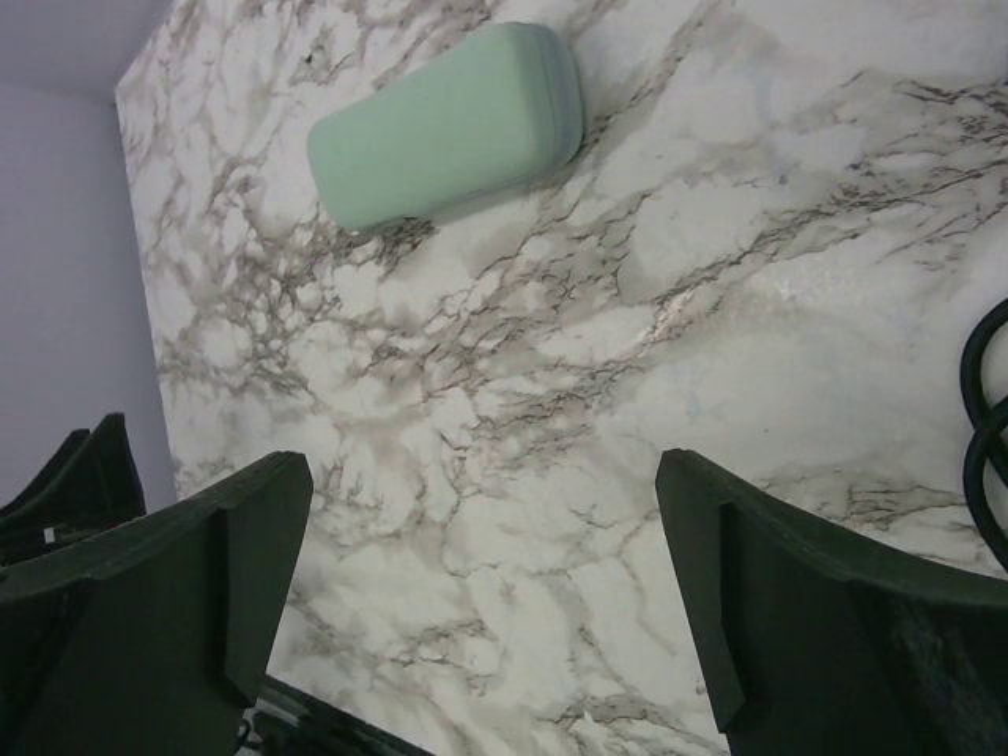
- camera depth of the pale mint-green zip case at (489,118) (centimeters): 29.3
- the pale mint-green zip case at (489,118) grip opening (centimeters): 6.7
